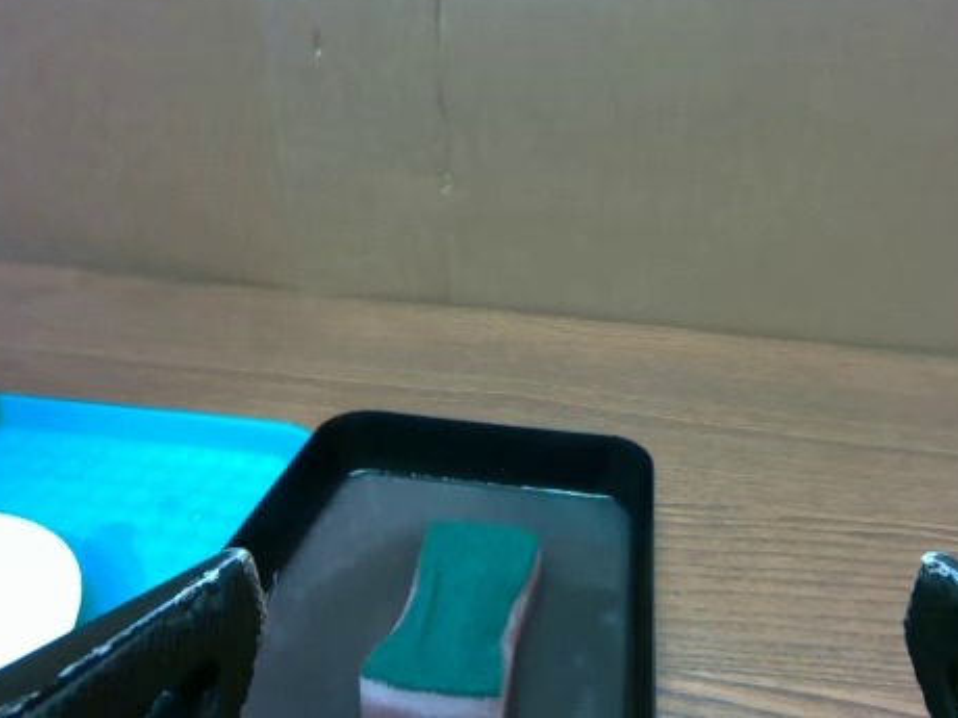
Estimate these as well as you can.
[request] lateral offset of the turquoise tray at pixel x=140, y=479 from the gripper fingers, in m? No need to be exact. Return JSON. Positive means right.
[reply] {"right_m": -0.25}
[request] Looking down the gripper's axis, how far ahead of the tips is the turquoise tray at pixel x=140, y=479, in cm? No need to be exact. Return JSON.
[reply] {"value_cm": 24}
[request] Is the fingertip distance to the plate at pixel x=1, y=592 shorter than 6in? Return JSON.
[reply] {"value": false}
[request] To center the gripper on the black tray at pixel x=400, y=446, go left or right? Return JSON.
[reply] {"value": "left"}
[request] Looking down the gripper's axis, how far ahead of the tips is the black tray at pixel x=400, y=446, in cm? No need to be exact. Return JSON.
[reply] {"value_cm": 26}
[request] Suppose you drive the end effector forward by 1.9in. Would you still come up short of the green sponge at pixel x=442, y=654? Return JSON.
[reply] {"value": true}
